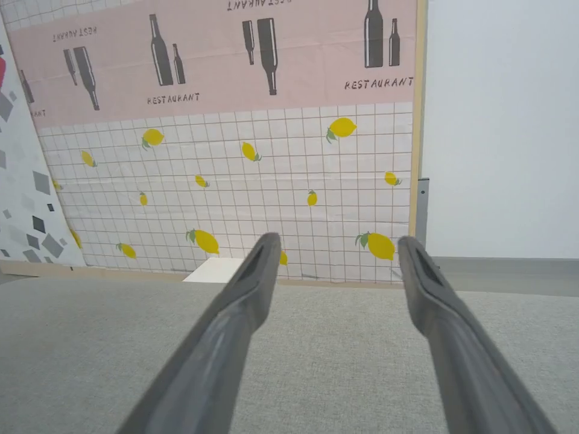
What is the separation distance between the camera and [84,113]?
39.89 inches

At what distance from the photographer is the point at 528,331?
0.962 feet

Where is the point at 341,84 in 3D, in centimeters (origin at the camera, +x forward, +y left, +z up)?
(75.3, -13.5, 34.4)

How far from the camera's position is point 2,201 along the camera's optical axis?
1.280 metres

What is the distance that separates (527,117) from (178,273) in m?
1.275

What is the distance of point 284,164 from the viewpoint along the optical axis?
0.877m

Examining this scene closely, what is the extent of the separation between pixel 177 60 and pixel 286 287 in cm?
74.9

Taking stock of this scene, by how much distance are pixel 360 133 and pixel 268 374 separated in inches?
25.75

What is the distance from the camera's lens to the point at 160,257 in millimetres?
1147

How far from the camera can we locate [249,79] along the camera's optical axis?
2.691ft

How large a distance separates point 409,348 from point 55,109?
1257 millimetres

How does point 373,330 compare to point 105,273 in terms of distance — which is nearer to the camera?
point 373,330

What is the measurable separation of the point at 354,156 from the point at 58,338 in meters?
0.698

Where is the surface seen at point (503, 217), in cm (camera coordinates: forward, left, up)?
(90.5, -71.5, -0.1)

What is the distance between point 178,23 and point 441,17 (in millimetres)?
724

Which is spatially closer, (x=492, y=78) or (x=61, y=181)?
(x=492, y=78)

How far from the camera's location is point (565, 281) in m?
0.885

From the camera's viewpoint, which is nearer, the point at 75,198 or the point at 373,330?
the point at 373,330

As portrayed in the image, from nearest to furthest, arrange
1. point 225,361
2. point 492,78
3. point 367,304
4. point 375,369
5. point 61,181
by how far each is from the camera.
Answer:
point 225,361 < point 375,369 < point 367,304 < point 492,78 < point 61,181

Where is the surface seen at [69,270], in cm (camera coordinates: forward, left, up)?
(131.9, 90.0, -22.3)

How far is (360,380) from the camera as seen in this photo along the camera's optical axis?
0.264m

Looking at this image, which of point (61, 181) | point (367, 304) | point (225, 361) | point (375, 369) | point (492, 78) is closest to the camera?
point (225, 361)

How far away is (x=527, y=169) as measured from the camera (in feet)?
2.734
